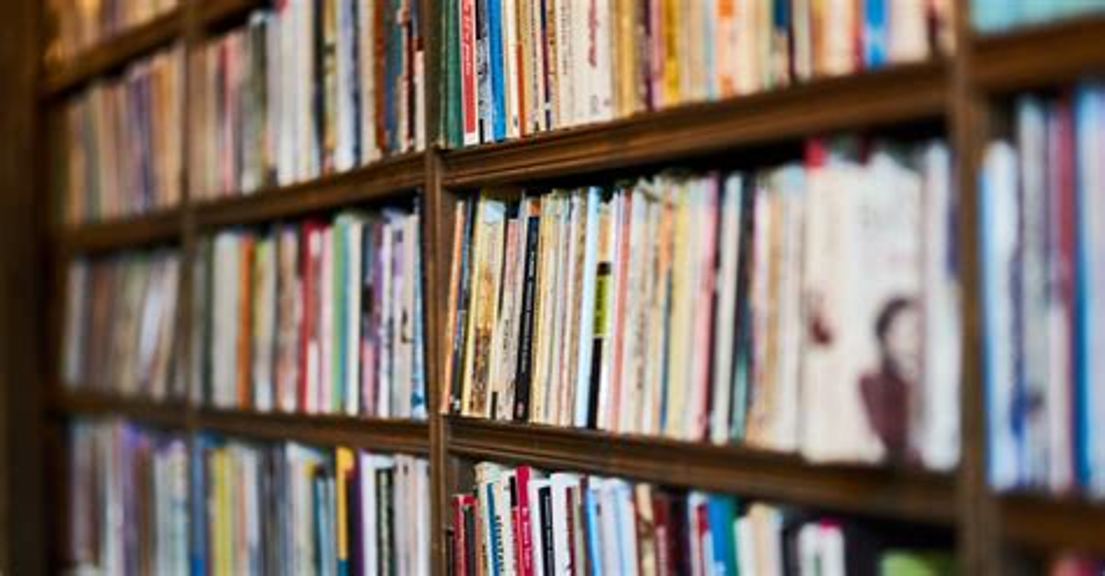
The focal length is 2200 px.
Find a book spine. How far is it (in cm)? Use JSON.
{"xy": [528, 318], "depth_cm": 201.6}
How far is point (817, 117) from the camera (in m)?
1.677
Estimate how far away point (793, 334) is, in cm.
169.5
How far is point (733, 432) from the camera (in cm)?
176.3
